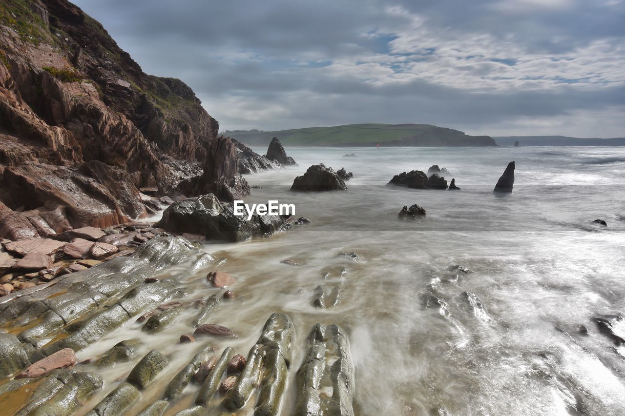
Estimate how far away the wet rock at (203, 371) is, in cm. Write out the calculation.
Edges: (214, 356), (196, 382)
Actual size ≈ 35.8 cm
Size in the image = √((214 - 196)² + (382 - 356)²) = 32 px
Focal length ≈ 320 px
Depth = focal length · actual size / size in the image = 320 · 35.8 / 32 = 358.0 cm
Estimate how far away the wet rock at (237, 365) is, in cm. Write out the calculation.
Edges: (240, 354), (229, 374)
Actual size ≈ 26.3 cm
Size in the image = √((240 - 229)² + (374 - 354)²) = 23 px
Depth = focal length · actual size / size in the image = 320 · 26.3 / 23 = 365.9 cm
